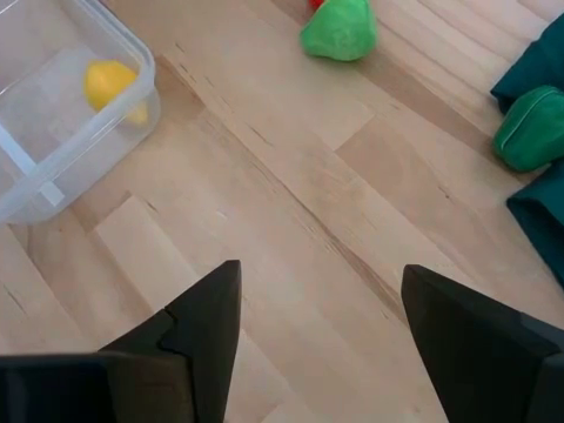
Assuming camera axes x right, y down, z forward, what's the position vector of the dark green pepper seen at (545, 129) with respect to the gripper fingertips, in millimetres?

[162, -75, 141]

